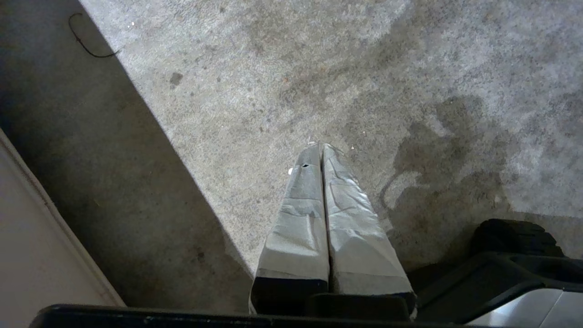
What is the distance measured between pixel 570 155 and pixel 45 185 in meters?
0.939

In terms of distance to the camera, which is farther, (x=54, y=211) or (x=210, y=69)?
(x=210, y=69)

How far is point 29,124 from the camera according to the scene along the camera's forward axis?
1.761 feet

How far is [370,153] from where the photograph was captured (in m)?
0.512

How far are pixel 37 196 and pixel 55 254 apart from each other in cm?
8.4

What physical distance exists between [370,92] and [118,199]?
49.6 centimetres

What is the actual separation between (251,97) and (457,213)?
41.7 cm

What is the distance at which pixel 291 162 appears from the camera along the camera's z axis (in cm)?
52.1

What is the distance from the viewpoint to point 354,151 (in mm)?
513

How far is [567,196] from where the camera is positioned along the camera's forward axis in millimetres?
508

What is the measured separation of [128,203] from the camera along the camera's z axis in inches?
21.65

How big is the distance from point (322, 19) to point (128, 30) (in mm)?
328

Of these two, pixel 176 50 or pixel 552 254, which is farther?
pixel 176 50

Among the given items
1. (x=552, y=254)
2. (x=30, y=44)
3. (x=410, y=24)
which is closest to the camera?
(x=552, y=254)

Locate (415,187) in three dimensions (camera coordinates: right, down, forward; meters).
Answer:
(0.217, 0.036, 0.518)

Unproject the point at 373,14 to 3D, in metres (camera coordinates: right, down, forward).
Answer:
(0.131, -0.246, 0.476)

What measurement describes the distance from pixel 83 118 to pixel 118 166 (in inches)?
4.13

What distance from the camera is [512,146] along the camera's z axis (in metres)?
0.498

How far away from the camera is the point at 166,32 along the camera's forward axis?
497 millimetres

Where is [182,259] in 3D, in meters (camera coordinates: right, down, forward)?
(-0.209, 0.177, 0.561)

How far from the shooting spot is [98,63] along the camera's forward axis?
512mm

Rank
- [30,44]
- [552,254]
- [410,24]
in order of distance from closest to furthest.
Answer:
[552,254], [410,24], [30,44]

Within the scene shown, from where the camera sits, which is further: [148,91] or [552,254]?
[148,91]
